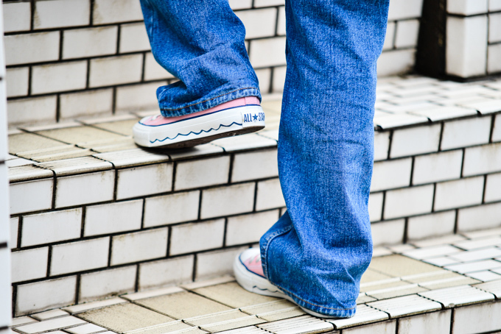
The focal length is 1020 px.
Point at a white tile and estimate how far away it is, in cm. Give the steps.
Pixel: (405, 305)
Endpoints: (368, 305), (440, 305)
Apparent span = 440 - 368 = 72 px
Physical span ≈ 12.0 cm
Depth = focal length * physical span / apparent span = 1020 * 12.0 / 72 = 170.0 cm
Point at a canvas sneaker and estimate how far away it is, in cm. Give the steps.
Pixel: (200, 124)
Endpoints: (134, 137), (264, 112)
Apparent span = sqrt((264 - 134)^2 + (137 - 112)^2) = 132 px
Physical span ≈ 21.5 cm
Depth = focal length * physical span / apparent span = 1020 * 21.5 / 132 = 166.1 cm
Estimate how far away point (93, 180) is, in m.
1.689
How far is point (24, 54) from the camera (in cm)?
189.8
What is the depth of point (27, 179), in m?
1.633
